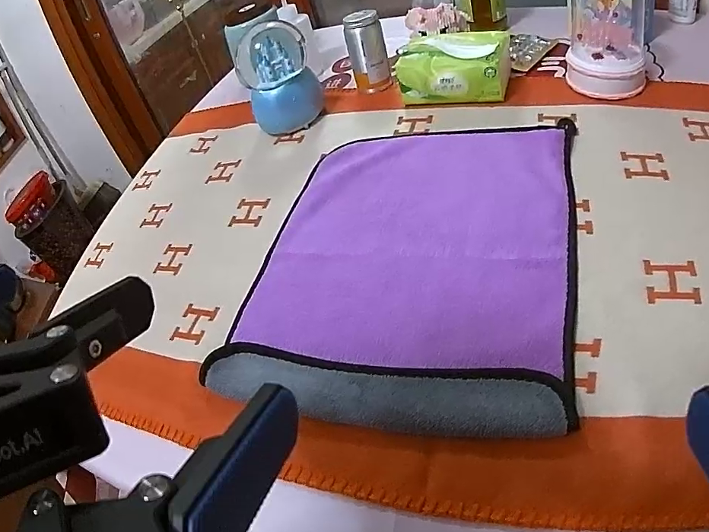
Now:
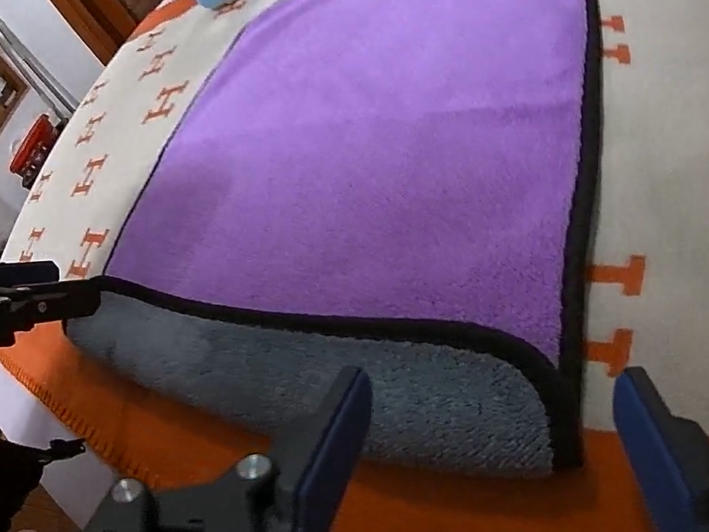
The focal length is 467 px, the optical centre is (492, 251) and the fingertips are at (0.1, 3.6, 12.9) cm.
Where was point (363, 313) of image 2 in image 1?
[463, 366]
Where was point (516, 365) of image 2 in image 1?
[549, 386]
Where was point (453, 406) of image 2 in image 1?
[519, 406]
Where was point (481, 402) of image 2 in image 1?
[533, 403]
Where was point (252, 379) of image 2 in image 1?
[400, 403]
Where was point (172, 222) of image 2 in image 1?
[302, 309]
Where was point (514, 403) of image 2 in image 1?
[548, 403]
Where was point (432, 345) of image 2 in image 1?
[505, 379]
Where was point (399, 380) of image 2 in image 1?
[490, 396]
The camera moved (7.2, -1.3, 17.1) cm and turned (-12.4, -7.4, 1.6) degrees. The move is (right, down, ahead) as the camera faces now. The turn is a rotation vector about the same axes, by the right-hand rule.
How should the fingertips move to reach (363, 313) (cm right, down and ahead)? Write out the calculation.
Same point in image 1: (463, 366)
Lens distortion: small
With the camera's turn undone = (463, 366) rotated by (12.4, 7.4, -1.6) degrees = (525, 263)
Parallax in x = 525 - 363 = 162 px
Pixels from centre = 525 - 492 = 33 px
Depth = (focal length * move right - pixels from centre * move ahead) / parallax = (467 * 7.2 - 33 * 17.1) / 162 = (3362.4 - 564.3) / 162 = 2798.1 / 162 = 17.3 cm
Right of the camera ~ -5.0 cm
Down from the camera ~ 2.4 cm
Offset = (right, down, depth) - fingertips = (-5.0, 2.4, 17.3) - (0.1, 3.6, 12.9) = (-5.1, -1.2, 4.4) cm
Between the fingers? no
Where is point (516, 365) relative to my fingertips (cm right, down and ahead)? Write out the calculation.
Same point in image 1: (549, 386)
Lens distortion: small
With the camera's turn undone = (549, 386) rotated by (12.4, 7.4, -1.6) degrees = (611, 281)
Parallax in x = 611 - 516 = 95 px
Pixels from centre = 611 - 492 = 119 px
Depth = (focal length * move right - pixels from centre * move ahead) / parallax = (467 * 7.2 - 119 * 17.1) / 95 = (3362.4 - 2034.9) / 95 = 1327.5 / 95 = 14.0 cm
Right of the camera = (x - centre x) * depth / focal length = (516 - 492) * 14.0 / 467 = 0.7 cm
Down from the camera = (y - centre y) * depth / focal length = (365 - 251) * 14.0 / 467 = 3.4 cm
Offset = (right, down, depth) - fingertips = (0.7, 3.4, 14.0) - (0.1, 3.6, 12.9) = (0.6, -0.2, 1.1) cm
Between the fingers? maybe
